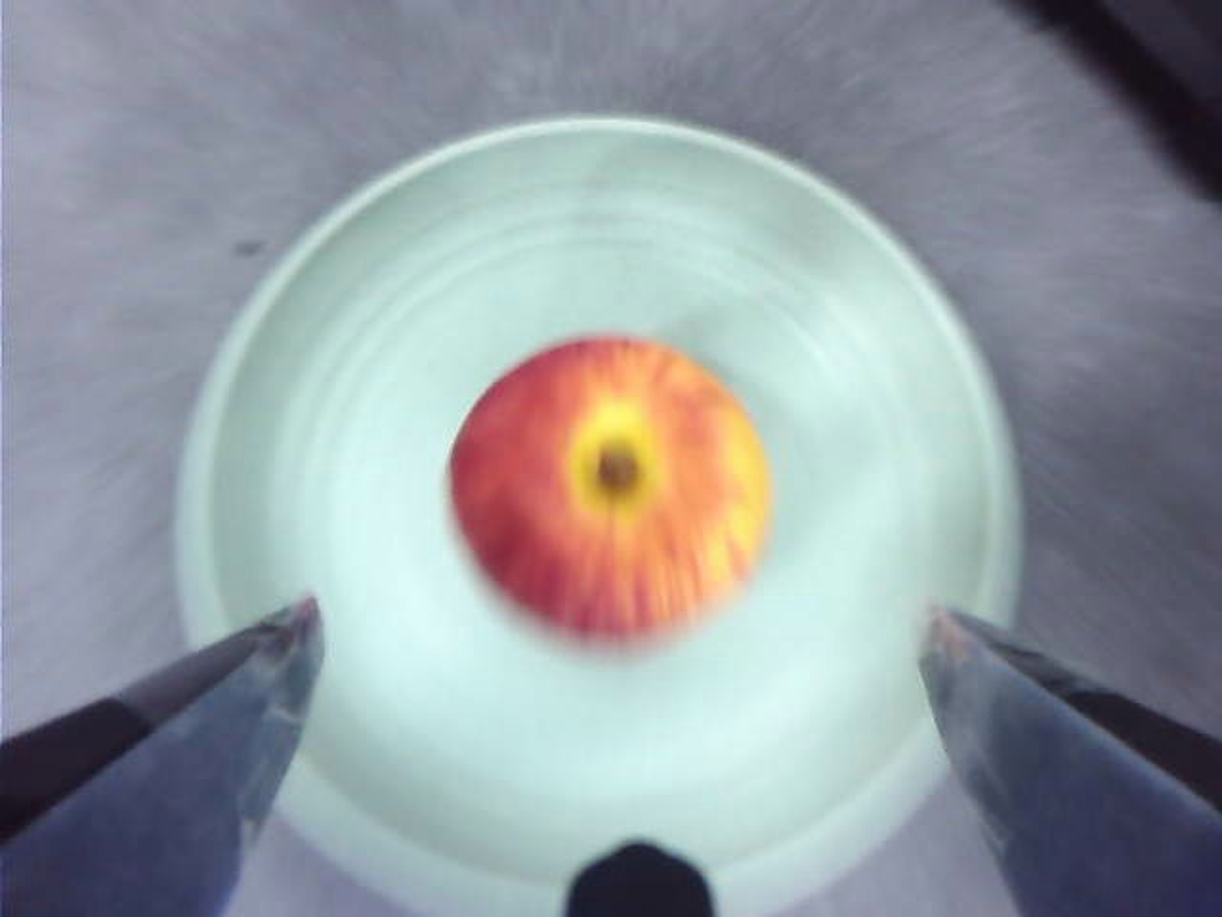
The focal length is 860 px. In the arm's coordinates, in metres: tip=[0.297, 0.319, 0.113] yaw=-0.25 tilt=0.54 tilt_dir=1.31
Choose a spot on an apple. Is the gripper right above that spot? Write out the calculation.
Apple: pixel (611, 486)
Going straight down, the gripper lands at: (622, 617)
Offset right in the image ≈ -0.002 m
Offset up in the image ≈ 0.025 m
Image right, in the arm's axes = (cos(yaw), sin(yaw)) = (cos(-0.25), sin(-0.25)) = (0.969, -0.247)
Image up, in the arm's axes = (-sin(yaw), cos(yaw)) = (0.247, 0.969)
Move = offset right × image right + offset up × image up = -0.002 × (0.969, -0.247) + 0.025 × (0.247, 0.969) = (0.004, 0.025) m
New position = tip + move = (0.297, 0.319) + (0.004, 0.025) = (0.301, 0.344) m
Distance to move = √(0.004² + 0.025²) = 0.025 m
Lined up (within 0.02 m)? 0.025 ≥ 0.02, so no
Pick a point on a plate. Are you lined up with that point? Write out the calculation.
Plate: pixel (382, 342)
Going straight down, the gripper lands at: (622, 617)
Offset right in the image ≈ -0.067 m
Offset up in the image ≈ 0.074 m
Image right, in the arm's axes = (cos(yaw), sin(yaw)) = (cos(-0.25), sin(-0.25)) = (0.969, -0.247)
Image up, in the arm's axes = (-sin(yaw), cos(yaw)) = (0.247, 0.969)
Move = offset right × image right + offset up × image up = -0.067 × (0.969, -0.247) + 0.074 × (0.247, 0.969) = (-0.047, 0.088) m
New position = tip + move = (0.297, 0.319) + (-0.047, 0.088) = (0.250, 0.407) m
Distance to move = √((-0.047)² + 0.088²) = 0.100 m
Lined up (within 0.02 m)? 0.100 ≥ 0.02, so no
